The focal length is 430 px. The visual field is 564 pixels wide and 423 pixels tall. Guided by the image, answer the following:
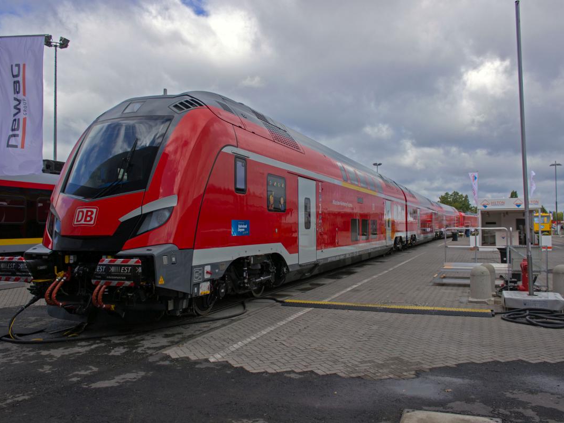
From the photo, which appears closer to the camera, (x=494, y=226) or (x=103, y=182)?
(x=103, y=182)

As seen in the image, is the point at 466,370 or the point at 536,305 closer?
the point at 466,370

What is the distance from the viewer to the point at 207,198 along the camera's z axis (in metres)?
6.62

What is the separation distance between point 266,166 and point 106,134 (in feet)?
9.94

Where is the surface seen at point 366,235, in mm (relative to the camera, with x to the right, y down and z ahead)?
(3041, 863, 15537)

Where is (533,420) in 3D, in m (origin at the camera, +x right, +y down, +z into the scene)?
(2.09, 1.73, 3.59)

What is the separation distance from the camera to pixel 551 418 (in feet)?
11.9

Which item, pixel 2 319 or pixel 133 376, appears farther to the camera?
pixel 2 319

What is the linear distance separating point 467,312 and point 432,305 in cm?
86

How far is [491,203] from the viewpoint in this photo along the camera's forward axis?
16.7m

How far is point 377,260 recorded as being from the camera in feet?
61.1

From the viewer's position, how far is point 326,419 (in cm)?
368

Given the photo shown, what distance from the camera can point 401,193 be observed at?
909 inches

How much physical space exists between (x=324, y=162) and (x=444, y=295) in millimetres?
4632

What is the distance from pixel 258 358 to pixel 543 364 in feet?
10.9

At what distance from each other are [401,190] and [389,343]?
61.4 feet

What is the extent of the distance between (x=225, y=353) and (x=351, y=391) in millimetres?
1877

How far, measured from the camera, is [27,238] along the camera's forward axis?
13.5 metres

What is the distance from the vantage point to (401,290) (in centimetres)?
1044

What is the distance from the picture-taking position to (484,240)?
687 inches

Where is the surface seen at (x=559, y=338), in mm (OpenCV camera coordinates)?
(3919, 1795, 6109)

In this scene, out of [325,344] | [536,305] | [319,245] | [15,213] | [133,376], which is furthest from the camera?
[15,213]

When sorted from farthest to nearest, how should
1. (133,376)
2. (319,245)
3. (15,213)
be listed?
1. (15,213)
2. (319,245)
3. (133,376)
